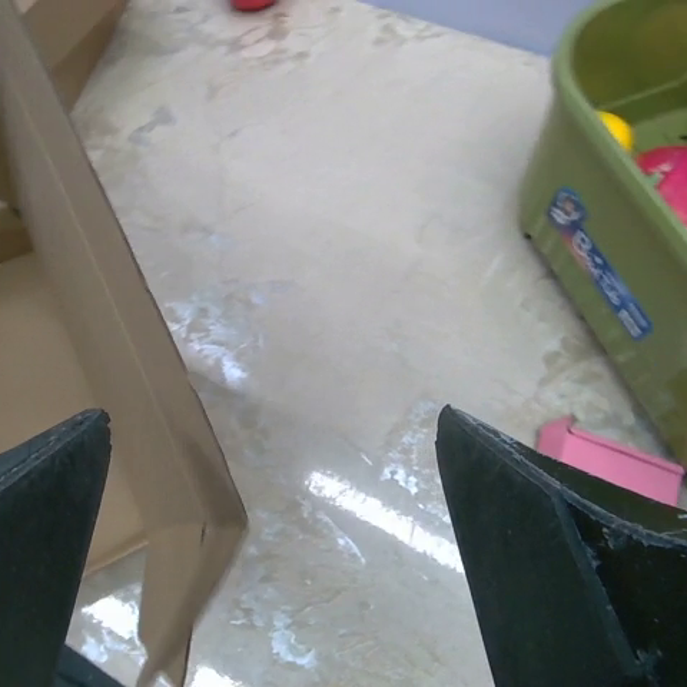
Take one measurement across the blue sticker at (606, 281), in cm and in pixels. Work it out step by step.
Actual span: about 11.7 cm
Opposite edges: (556, 195), (639, 337)
Span in the image = sqrt((639 - 556)^2 + (337 - 195)^2) = 164 px
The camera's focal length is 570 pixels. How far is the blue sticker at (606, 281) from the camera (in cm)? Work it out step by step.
Depth = focal length * actual span / span in the image = 570 * 11.7 / 164 = 40.7 cm
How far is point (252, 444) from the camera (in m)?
0.45
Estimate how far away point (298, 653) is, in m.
0.39
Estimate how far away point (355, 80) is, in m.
0.59
